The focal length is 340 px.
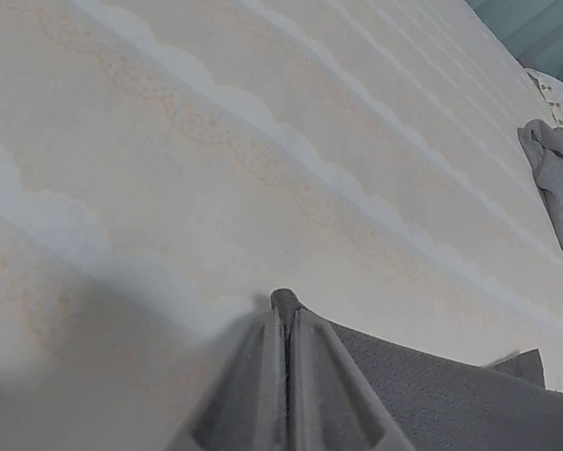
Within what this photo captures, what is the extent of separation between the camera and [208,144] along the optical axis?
118 millimetres

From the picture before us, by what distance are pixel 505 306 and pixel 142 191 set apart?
0.23 m

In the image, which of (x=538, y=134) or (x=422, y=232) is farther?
(x=538, y=134)

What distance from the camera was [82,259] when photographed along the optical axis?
3.31 inches

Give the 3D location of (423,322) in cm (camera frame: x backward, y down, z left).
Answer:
(-15.3, 4.7, -6.4)

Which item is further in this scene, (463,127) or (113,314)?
(463,127)

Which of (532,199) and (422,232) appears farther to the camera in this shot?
(532,199)

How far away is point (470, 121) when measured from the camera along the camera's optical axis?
0.30 m

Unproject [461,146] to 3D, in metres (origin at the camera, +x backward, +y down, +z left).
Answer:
(-0.262, -0.061, -0.152)

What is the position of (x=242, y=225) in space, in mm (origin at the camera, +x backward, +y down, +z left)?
(-116, 0, 13)

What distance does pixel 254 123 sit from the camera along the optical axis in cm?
13.4

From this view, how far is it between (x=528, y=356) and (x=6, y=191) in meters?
0.27

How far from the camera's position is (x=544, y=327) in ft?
0.79

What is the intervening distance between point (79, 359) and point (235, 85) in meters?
0.11

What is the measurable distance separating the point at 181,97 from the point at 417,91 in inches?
8.10

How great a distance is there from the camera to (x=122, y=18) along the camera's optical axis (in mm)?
111

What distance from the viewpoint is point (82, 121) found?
0.306ft

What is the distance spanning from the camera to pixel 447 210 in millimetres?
204

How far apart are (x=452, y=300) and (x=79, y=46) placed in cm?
20.5

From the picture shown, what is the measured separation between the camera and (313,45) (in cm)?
18.3

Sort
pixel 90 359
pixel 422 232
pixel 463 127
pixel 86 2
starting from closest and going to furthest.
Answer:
pixel 90 359, pixel 86 2, pixel 422 232, pixel 463 127

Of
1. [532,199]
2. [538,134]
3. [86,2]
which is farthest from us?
[538,134]

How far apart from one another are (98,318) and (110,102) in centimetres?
6.7
